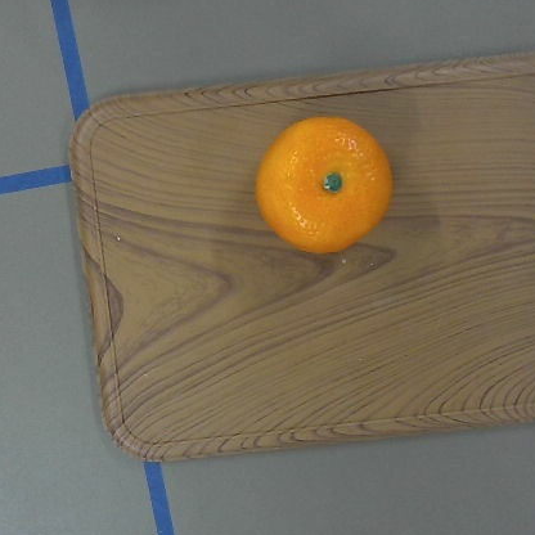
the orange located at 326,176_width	6.7 centimeters
